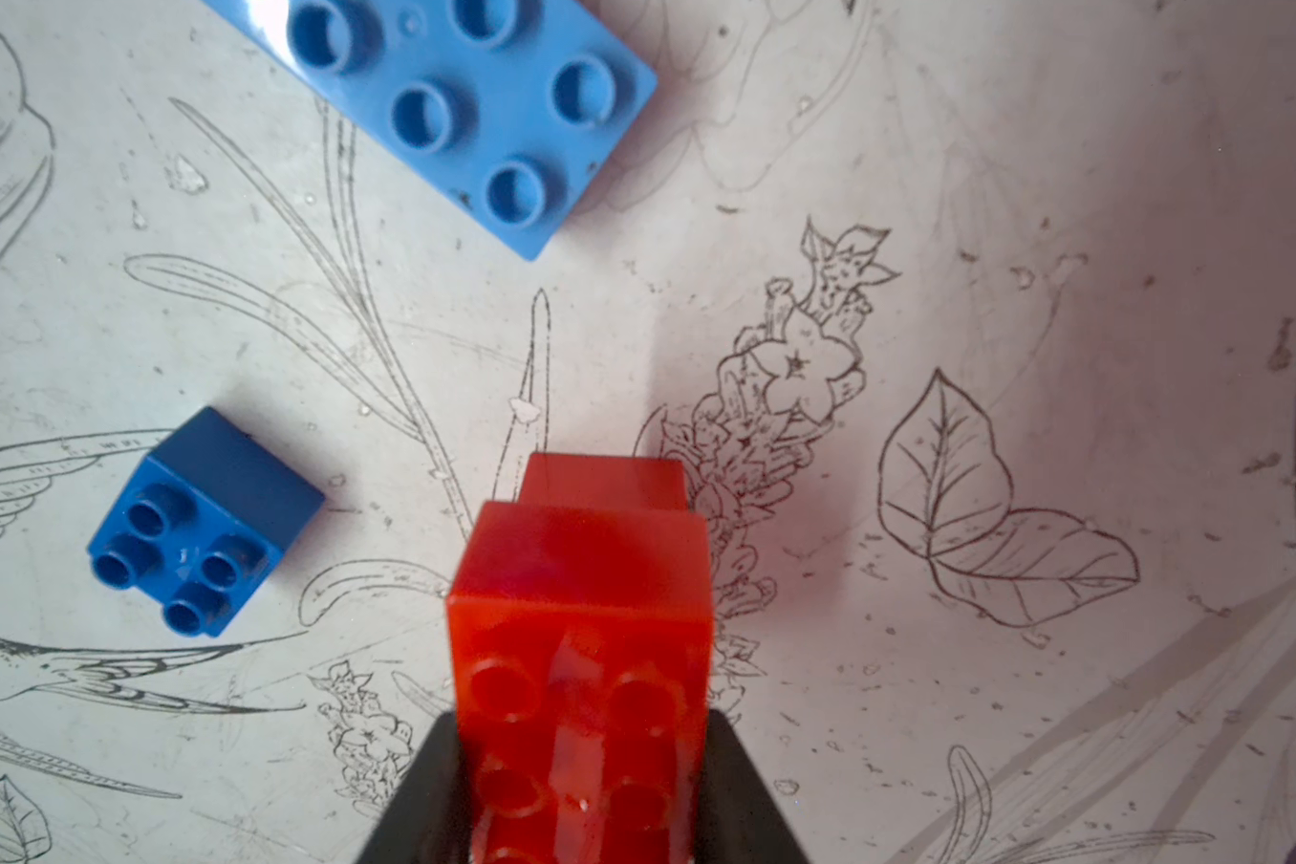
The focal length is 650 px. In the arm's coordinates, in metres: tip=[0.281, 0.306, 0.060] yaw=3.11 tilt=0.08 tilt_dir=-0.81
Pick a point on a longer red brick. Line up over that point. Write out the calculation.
Longer red brick: at (574, 696)
Where the gripper would land: (582, 751)
Gap right in the image ≈ -0.001 m
Gap up in the image ≈ 0.020 m
Image right, in the arm's axes = (cos(yaw), sin(yaw)) = (cos(3.11), sin(3.11)) = (-1.000, 0.032)
Image up, in the arm's axes = (-sin(yaw), cos(yaw)) = (-0.032, -1.000)
Move = gap right * image right + gap up * image up = -0.001 * (-1.000, 0.032) + 0.020 * (-0.032, -1.000) = (0.000, -0.020) m
Target = tip + move = (0.281, 0.306) + (0.000, -0.020) = (0.281, 0.286) m
Distance to move = sqrt(0.000^2 + (-0.020)^2) = 0.02000 m
Already lined up (within 0.02 m)? 0.02000 >= 0.02, so no
